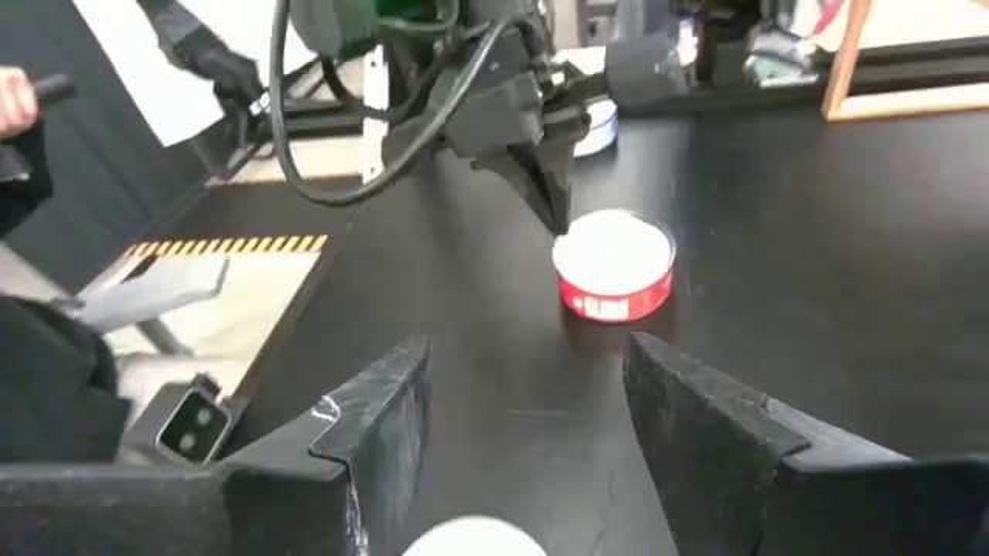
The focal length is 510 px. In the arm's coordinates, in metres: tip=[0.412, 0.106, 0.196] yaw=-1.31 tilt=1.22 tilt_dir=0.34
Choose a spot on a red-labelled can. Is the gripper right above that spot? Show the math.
Red-labelled can: pixel (615, 252)
Spot straight below the gripper: below the image
Error right in the image: about 0.046 m
Error up in the image: about 0.209 m
Image right, in the arm's axes = (cos(yaw), sin(yaw)) = (cos(-1.31), sin(-1.31)) = (0.258, -0.966)
Image up, in the arm's axes = (-sin(yaw), cos(yaw)) = (0.966, 0.258)
Move = error right * image right + error up * image up = 0.046 * (0.258, -0.966) + 0.209 * (0.966, 0.258) = (0.214, 0.009) m
Goal = tip + move = (0.412, 0.106) + (0.214, 0.009) = (0.626, 0.115) m
Length of the move = sqrt(0.214^2 + 0.009^2) = 0.214 m
Lined up (within 0.02 m)? 0.214 >= 0.02, so no
